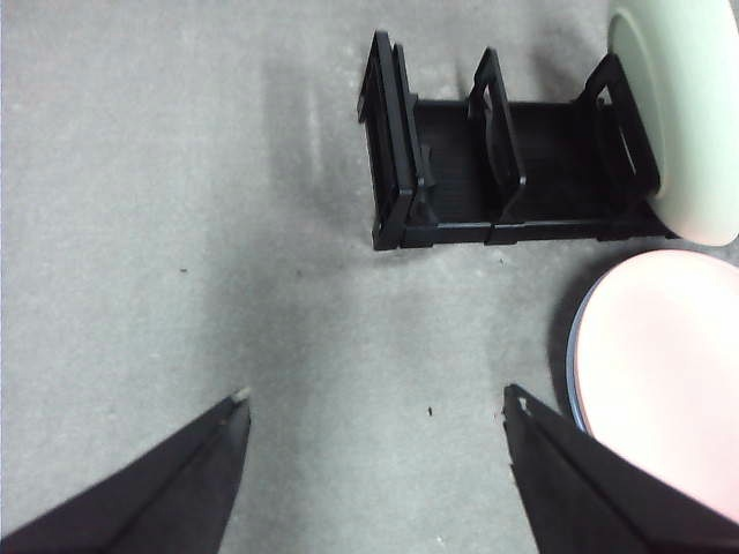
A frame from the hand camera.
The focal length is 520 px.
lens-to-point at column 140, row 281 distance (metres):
0.332
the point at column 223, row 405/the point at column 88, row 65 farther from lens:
point at column 88, row 65
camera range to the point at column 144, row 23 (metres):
0.403
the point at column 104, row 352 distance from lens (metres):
0.313
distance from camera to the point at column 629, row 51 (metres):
0.324
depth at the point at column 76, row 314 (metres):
0.318
